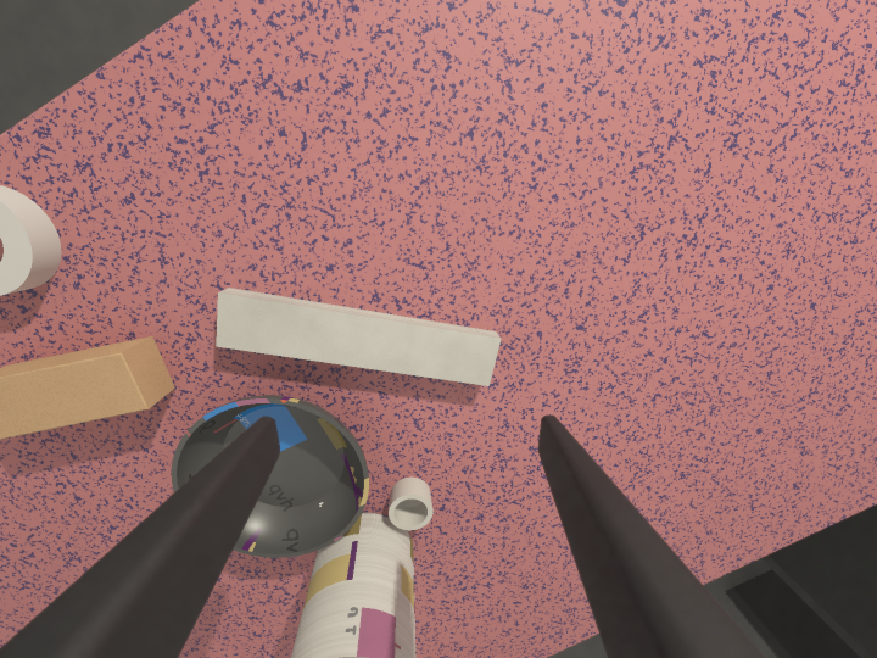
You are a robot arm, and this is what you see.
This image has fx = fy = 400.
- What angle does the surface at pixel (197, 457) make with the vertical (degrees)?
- 35°
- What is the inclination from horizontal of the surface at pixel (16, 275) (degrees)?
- 0°
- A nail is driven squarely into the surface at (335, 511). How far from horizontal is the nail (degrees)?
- 36°
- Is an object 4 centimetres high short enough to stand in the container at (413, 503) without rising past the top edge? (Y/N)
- N
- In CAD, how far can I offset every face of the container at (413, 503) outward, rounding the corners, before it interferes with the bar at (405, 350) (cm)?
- 9 centimetres
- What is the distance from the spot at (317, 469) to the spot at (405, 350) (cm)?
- 12 centimetres
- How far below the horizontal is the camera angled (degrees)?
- 72°
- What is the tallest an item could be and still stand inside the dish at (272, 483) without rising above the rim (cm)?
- 3 centimetres
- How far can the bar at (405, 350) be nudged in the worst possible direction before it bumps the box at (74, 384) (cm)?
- 4 centimetres
